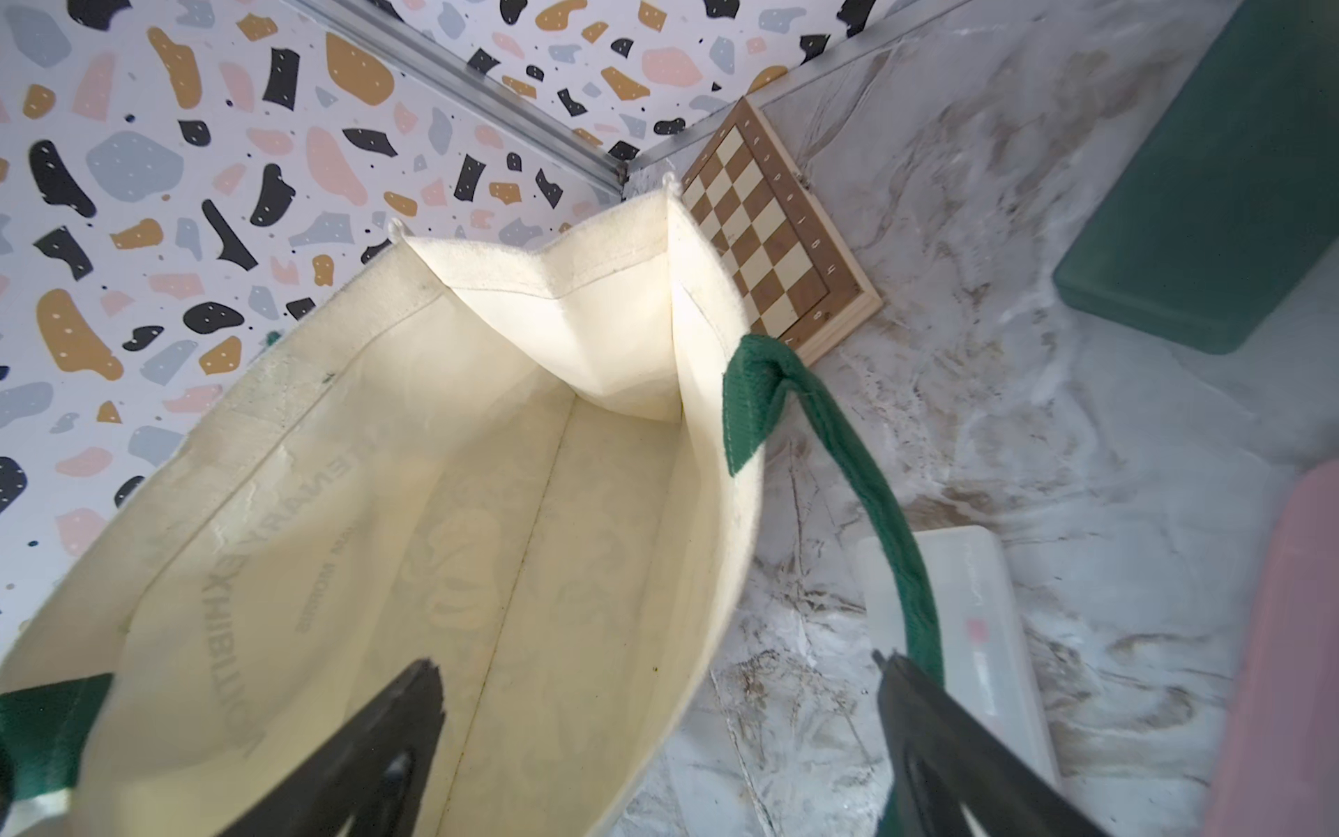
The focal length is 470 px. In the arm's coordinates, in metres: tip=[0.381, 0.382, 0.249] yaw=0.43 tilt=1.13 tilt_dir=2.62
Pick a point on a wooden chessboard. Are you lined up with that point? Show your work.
Wooden chessboard: pixel (806, 289)
Spot straight below the gripper: (1021, 641)
Gap right in the image ~ -0.070 m
Gap up in the image ~ 0.208 m
Image right, in the arm's axes = (cos(yaw), sin(yaw)) = (cos(0.43), sin(0.43)) = (0.909, 0.417)
Image up, in the arm's axes = (-sin(yaw), cos(yaw)) = (-0.417, 0.909)
Move = gap right * image right + gap up * image up = -0.070 * (0.909, 0.417) + 0.208 * (-0.417, 0.909) = (-0.150, 0.160) m
Goal = tip + move = (0.381, 0.382) + (-0.150, 0.160) = (0.231, 0.542) m
Length of the move = sqrt((-0.150)**2 + 0.160**2) = 0.219 m
Lined up (within 0.02 m)? 0.219 >= 0.02, so no
